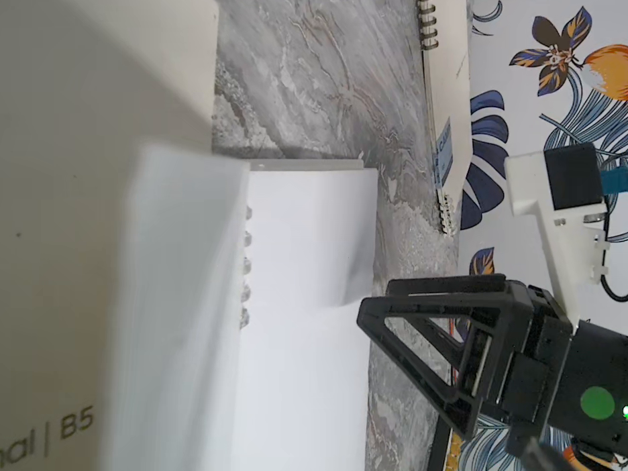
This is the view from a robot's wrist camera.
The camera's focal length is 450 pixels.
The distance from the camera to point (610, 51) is 57.4 cm.
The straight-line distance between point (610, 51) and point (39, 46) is 69.2 cm.
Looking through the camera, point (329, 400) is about 27.3 cm away.
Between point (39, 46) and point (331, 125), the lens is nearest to point (39, 46).
